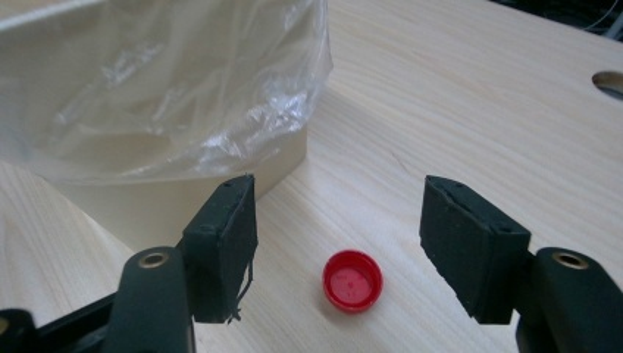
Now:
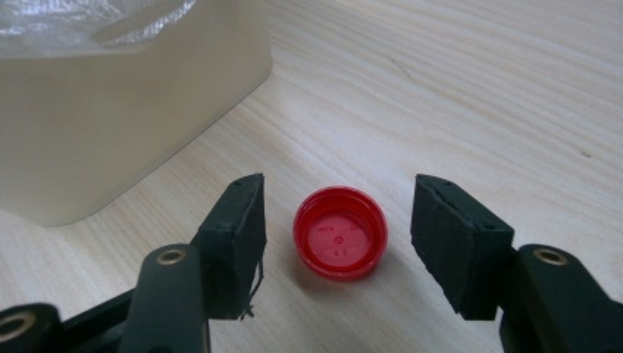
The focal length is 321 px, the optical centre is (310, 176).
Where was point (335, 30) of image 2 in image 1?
[353, 126]
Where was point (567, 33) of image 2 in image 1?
[520, 141]
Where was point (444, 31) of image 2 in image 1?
[432, 133]
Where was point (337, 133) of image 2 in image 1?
[351, 208]
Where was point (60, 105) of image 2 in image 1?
[192, 192]
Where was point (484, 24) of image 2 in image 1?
[461, 129]
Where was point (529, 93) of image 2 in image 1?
[488, 187]
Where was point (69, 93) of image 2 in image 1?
[198, 186]
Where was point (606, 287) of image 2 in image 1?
hidden
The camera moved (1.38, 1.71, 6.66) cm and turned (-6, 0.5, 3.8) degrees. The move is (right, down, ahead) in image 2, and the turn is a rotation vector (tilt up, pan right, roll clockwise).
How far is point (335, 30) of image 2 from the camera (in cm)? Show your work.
Match in image 1: (353, 126)
Lens distortion: small
Without the rotation = (353, 126) rotated by (6, -0.5, -3.8) degrees = (346, 88)
Parallax in y = 88 − 30 = 58 px
Pixels from centre = 88 − 176 = -88 px
Depth = (focal length × move down − pixels from centre × move ahead) ÷ parallax = (321 × 1.71 − (-88) × 6.66) ÷ 58 = (548.91 − (-586.08)) ÷ 58 = 1134.99 ÷ 58 = 19.6 cm
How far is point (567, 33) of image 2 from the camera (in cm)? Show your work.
Match in image 1: (520, 141)
Lens distortion: small
Without the rotation = (520, 141) rotated by (6, -0.5, -3.8) degrees = (516, 93)
Parallax in y = 93 − 33 = 60 px
Pixels from centre = 93 − 176 = -83 px
Depth = (focal length × move down − pixels from centre × move ahead) ÷ parallax = (321 × 1.71 − (-83) × 6.66) ÷ 60 = (548.91 − (-552.78)) ÷ 60 = 1101.69 ÷ 60 = 18.4 cm
